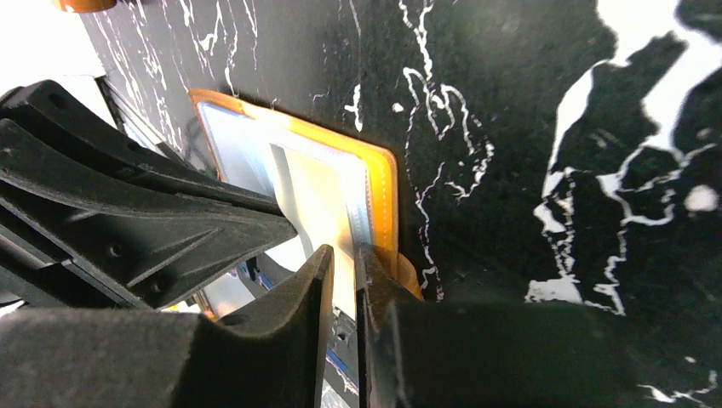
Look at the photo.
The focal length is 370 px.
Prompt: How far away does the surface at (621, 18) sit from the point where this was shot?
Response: 6.1 cm

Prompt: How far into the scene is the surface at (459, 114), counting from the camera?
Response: 9.4 cm

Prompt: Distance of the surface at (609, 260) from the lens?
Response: 8.1 cm

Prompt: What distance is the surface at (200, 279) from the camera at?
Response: 18.6 cm

